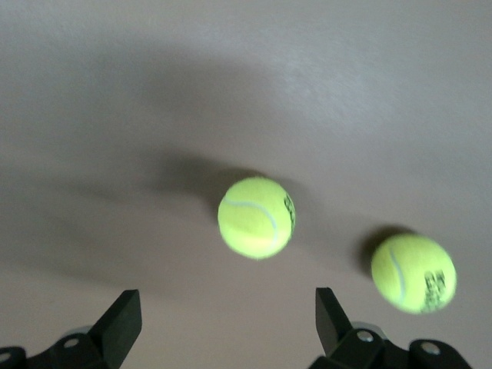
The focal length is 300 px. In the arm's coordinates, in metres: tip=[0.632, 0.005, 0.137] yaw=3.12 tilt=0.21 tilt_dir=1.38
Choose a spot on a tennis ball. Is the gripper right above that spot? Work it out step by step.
Tennis ball: pixel (257, 211)
Where the gripper would land: (236, 229)
Offset right in the image ≈ 0.017 m
Offset up in the image ≈ 0.014 m
Image right, in the arm's axes = (cos(yaw), sin(yaw)) = (cos(3.12), sin(3.12)) = (-1.000, 0.022)
Image up, in the arm's axes = (-sin(yaw), cos(yaw)) = (-0.022, -1.000)
Move = offset right · image right + offset up · image up = 0.017 · (-1.000, 0.022) + 0.014 · (-0.022, -1.000) = (-0.017, -0.014) m
Target = tip + move = (0.632, 0.005) + (-0.017, -0.014) = (0.615, -0.009) m
Distance to move = √((-0.017)² + (-0.014)²) = 0.022 m
Lined up (within 0.02 m)? 0.022 ≥ 0.02, so no
